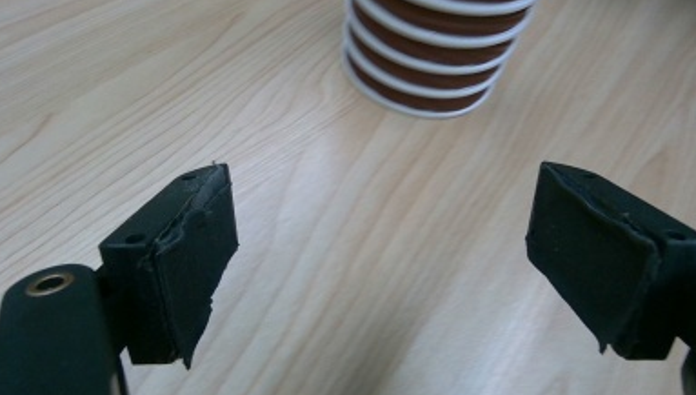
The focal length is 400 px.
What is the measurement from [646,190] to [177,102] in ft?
0.784

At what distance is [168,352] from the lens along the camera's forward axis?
73mm

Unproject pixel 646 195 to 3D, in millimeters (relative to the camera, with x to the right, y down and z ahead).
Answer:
(150, -1, 193)

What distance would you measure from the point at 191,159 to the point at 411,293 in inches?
4.46

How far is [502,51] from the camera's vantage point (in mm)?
187

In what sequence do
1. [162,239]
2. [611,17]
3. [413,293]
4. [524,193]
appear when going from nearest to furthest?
1. [162,239]
2. [413,293]
3. [524,193]
4. [611,17]

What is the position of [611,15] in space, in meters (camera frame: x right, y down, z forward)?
(0.195, -0.134, 0.285)

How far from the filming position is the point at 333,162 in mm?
186

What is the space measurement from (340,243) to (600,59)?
0.716ft

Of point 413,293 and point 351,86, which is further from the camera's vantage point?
point 351,86

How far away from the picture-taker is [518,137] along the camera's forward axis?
20.7 cm

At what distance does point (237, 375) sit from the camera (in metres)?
0.137

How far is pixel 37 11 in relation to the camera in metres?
0.216

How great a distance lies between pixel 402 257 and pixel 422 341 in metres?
0.034

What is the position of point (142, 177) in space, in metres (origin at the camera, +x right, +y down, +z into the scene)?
(-0.089, -0.009, 0.172)

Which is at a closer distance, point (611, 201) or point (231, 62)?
point (611, 201)

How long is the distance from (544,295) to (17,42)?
0.918ft

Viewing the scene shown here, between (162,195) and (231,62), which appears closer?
(162,195)

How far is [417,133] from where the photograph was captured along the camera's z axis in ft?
0.660

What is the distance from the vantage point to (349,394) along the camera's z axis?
13.7cm

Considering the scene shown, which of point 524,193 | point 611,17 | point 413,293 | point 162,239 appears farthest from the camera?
point 611,17

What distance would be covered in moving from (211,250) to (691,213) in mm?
224

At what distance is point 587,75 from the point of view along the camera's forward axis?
0.791 feet
